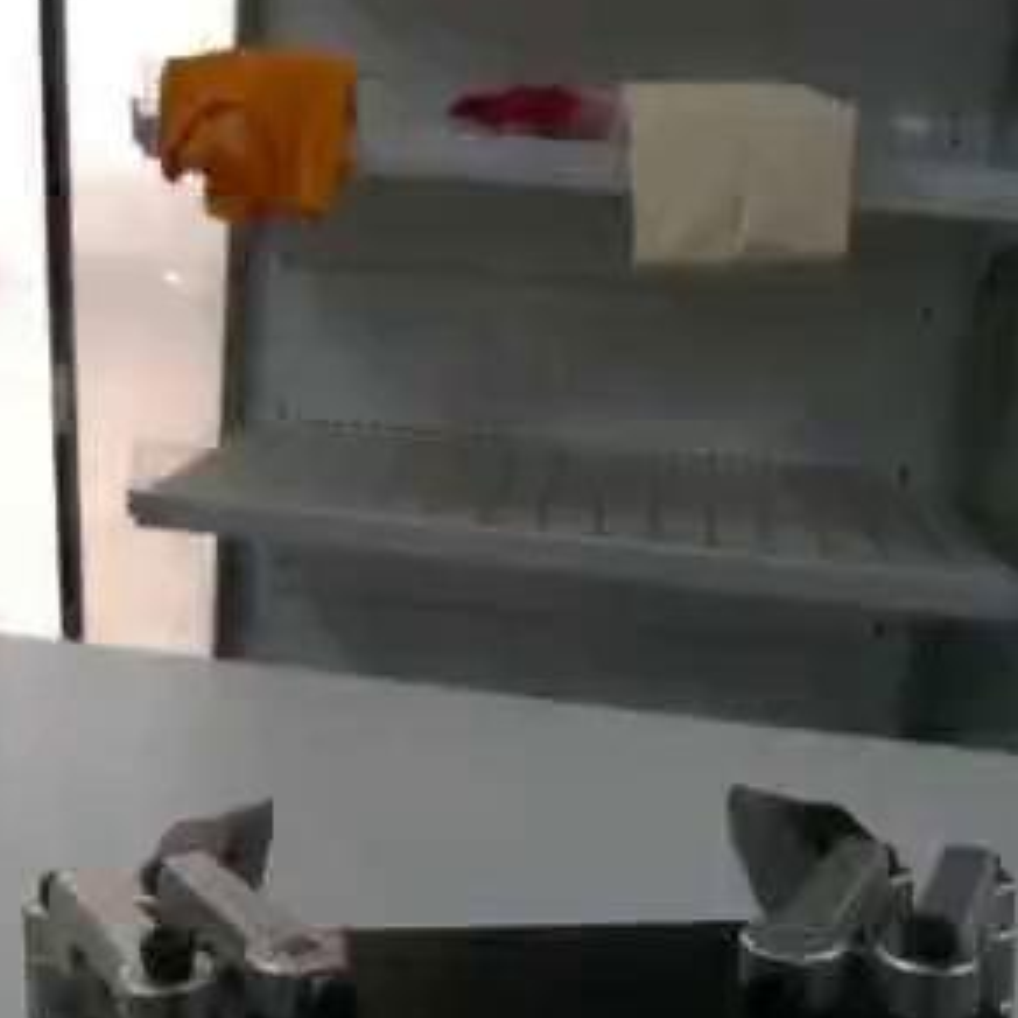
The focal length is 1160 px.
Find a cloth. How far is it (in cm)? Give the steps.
Pixel: (743, 152)
Endpoints: (631, 174), (851, 174)
Apparent size = 851 - 631 = 220 px
Physical size ≈ 19.3 cm
Distance = focal length · physical size / apparent size = 1160 · 19.3 / 220 = 101.8 cm
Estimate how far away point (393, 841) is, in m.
0.47
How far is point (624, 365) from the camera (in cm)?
145.1
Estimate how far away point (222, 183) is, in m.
1.08
